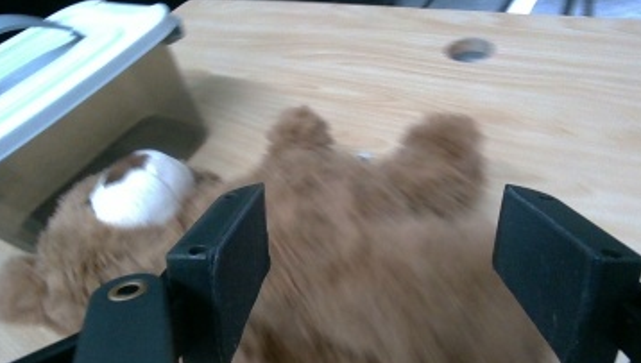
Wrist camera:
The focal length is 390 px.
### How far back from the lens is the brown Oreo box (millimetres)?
This photo doesn't show any brown Oreo box.

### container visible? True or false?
True

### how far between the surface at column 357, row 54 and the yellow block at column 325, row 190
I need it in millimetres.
I can't spot any yellow block.

